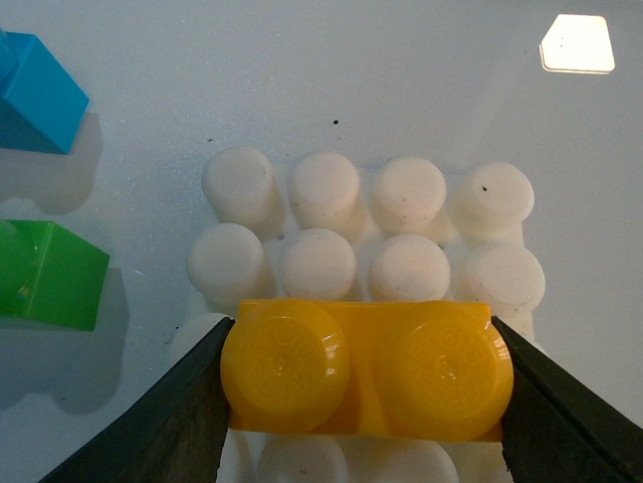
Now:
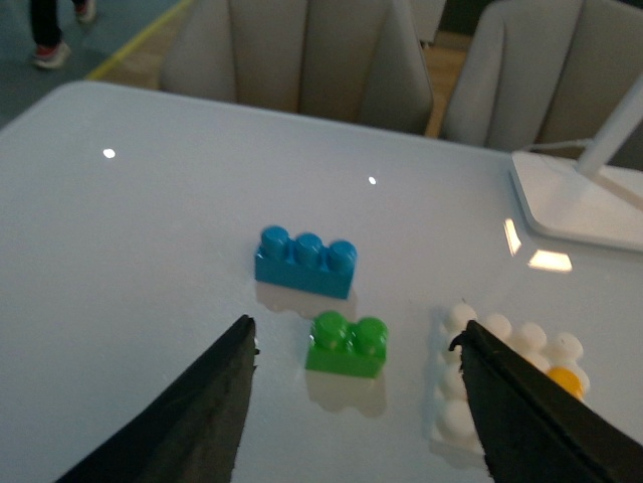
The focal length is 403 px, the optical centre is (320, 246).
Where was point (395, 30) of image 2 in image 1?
out of view
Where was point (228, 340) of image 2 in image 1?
on the gripper
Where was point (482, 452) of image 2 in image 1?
on the gripper
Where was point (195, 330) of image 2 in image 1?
out of view
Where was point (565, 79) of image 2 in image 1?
out of view
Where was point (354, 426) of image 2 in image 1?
[29, 442]
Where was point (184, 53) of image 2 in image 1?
out of view
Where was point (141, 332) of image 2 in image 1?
out of view
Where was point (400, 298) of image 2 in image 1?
[198, 134]
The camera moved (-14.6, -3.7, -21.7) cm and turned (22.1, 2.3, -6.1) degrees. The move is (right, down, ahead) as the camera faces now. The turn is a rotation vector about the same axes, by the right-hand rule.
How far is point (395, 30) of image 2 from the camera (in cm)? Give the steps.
Same point in image 1: out of view, so can't triangulate
Depth by eye ≈ 65.5 cm
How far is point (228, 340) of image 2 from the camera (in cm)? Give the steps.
Same point in image 1: it moves with the camera, so can't triangulate
Depth by eye ≈ 8.7 cm
